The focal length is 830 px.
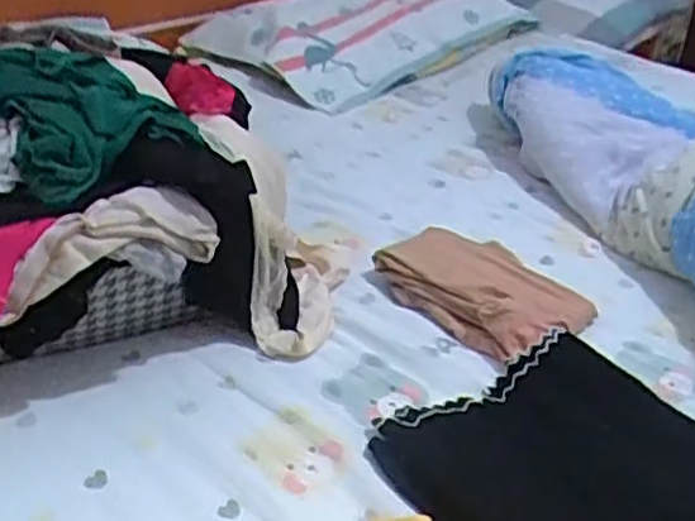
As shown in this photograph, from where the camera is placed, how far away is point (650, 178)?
1.10 m

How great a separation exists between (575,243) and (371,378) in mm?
418

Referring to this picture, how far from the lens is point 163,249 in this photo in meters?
0.79

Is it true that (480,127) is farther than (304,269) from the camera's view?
Yes

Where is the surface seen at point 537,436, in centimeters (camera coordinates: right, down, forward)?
(18.6, 17.3, 80.2)

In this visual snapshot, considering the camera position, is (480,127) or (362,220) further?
(480,127)

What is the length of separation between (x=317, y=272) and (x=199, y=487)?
1.163ft

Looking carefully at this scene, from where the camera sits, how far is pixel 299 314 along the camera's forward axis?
94.4 centimetres

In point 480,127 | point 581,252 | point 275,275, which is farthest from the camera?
point 480,127

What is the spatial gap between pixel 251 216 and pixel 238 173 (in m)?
0.05

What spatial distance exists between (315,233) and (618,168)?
17.72 inches

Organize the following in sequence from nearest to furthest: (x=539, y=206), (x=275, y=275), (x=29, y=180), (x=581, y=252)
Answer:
(x=29, y=180) → (x=275, y=275) → (x=581, y=252) → (x=539, y=206)

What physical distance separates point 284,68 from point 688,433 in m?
1.03

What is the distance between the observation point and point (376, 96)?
157.1 cm

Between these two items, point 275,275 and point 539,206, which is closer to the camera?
point 275,275

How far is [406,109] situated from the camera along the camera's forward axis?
153.2 cm

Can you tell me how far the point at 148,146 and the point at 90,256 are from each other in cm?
14.8

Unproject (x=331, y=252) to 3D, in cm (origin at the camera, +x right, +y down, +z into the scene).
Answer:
(-2.1, -1.1, 106.0)

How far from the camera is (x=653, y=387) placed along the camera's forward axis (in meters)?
0.88

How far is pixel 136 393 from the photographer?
0.81 meters

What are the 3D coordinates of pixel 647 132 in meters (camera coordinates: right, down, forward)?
(0.466, -0.199, 1.268)

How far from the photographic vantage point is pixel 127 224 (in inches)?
30.07

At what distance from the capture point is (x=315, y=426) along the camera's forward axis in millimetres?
807
